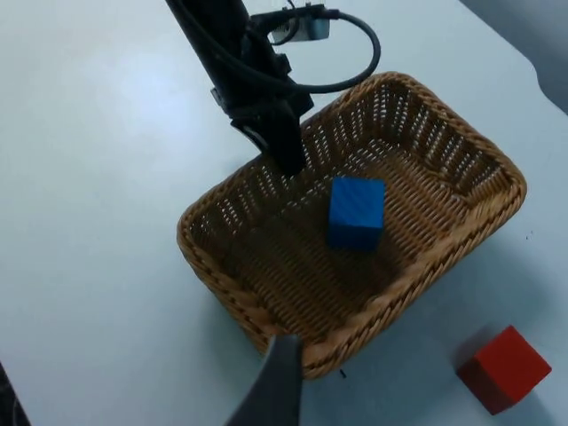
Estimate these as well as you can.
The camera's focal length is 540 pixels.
<question>What is the depth value of the blue cube at pixel (357,211), in mm?</question>
<answer>approx. 503 mm</answer>
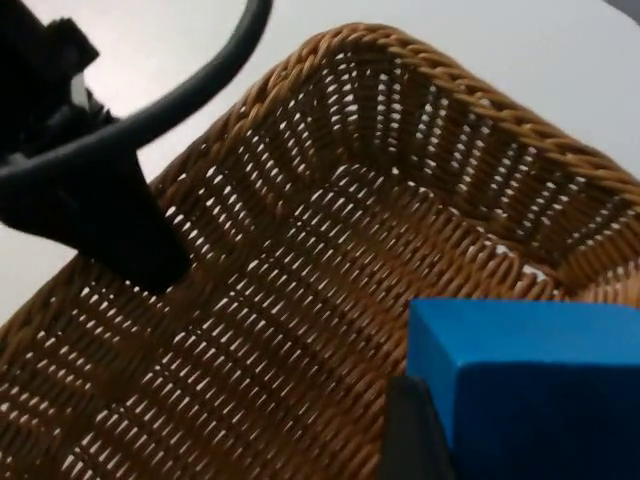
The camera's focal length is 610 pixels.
<question>What is the depth value of the spot at (114,373), in mm?</question>
<answer>approx. 301 mm</answer>
